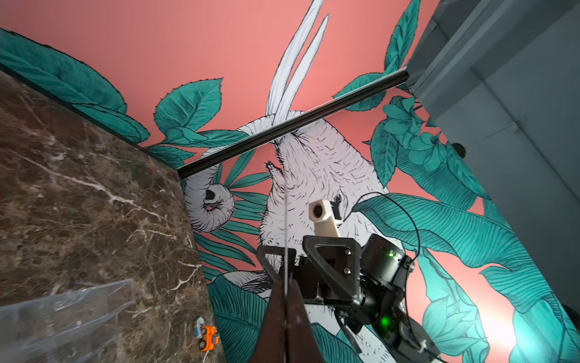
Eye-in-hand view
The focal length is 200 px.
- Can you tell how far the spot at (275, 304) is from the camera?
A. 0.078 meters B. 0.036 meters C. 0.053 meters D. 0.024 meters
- A
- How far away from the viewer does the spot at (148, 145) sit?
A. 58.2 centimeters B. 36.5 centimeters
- A
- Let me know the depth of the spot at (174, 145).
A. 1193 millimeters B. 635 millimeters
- B
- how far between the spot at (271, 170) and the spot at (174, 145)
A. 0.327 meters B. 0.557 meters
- A
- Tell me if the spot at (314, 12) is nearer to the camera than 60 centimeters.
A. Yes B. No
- A
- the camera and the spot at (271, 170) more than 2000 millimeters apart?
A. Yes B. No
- B
